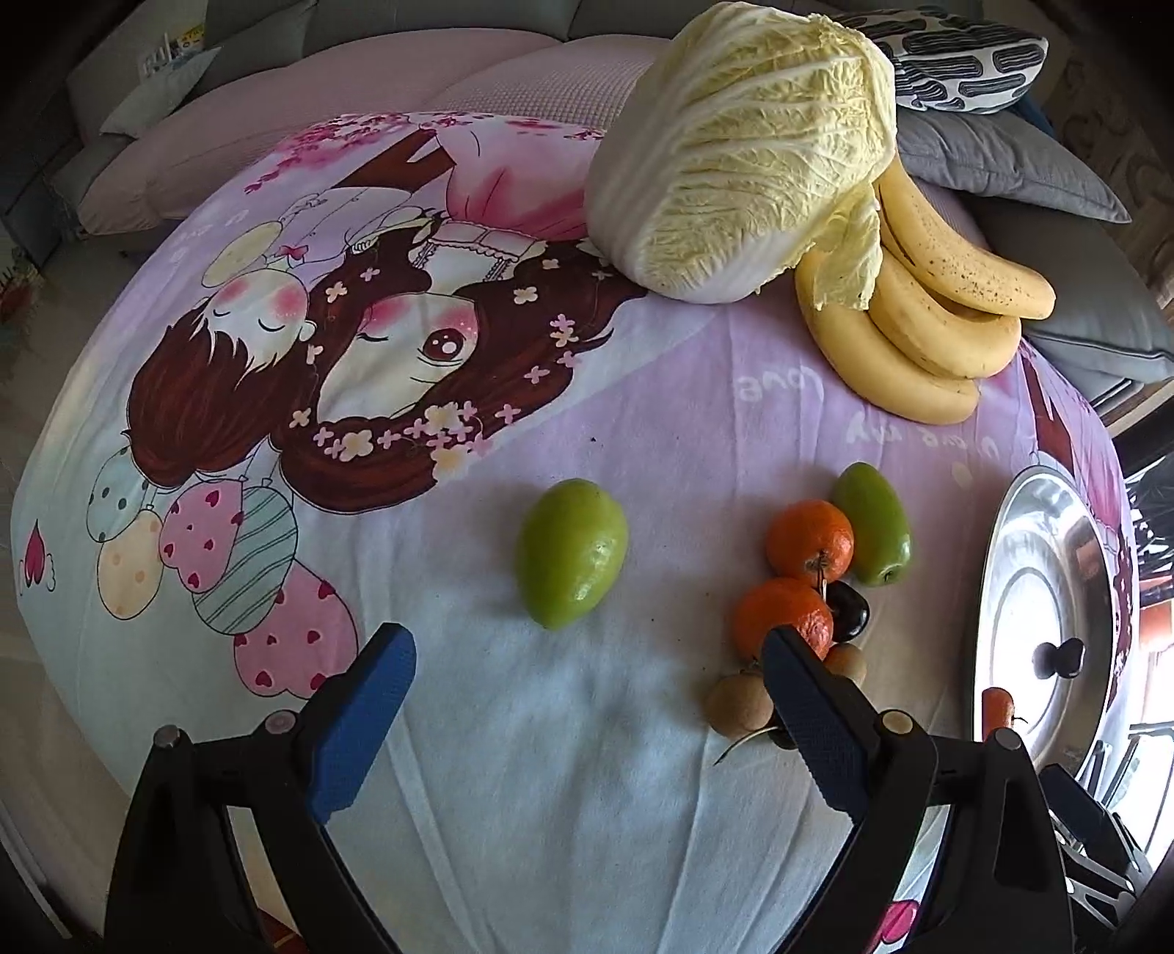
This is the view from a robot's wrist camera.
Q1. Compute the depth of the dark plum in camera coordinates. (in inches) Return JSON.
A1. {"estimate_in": 6}

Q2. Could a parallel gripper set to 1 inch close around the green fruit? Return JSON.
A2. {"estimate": false}

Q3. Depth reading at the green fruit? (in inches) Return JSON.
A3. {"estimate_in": 6}

